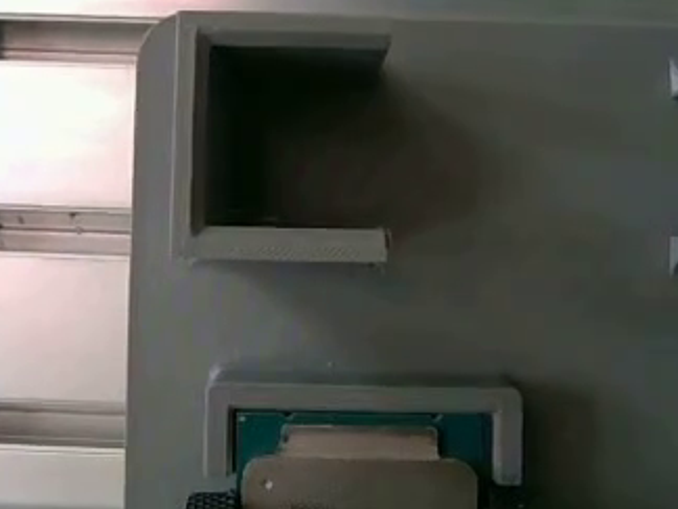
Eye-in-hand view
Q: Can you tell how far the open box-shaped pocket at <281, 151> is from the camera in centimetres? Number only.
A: 16.4
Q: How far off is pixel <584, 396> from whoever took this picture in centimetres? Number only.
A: 16.9
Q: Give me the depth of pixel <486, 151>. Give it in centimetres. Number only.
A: 16.6
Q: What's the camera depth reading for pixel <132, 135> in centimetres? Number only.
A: 16.9
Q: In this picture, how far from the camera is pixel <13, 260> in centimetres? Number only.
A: 17.0
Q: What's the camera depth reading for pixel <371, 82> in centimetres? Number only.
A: 16.1
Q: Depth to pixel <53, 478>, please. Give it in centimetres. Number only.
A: 17.4
